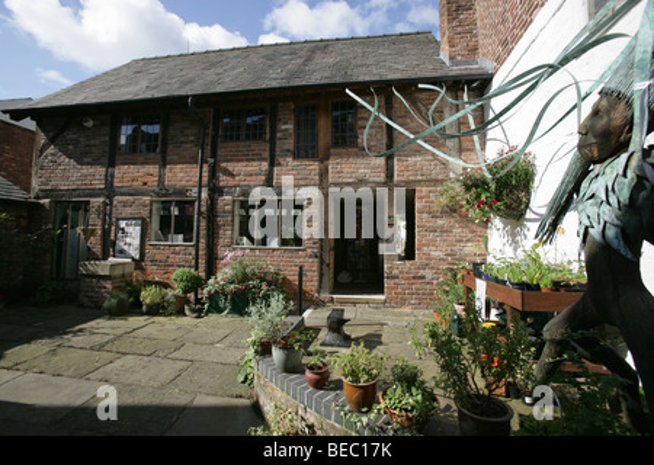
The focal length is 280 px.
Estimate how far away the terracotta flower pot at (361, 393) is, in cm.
241.2
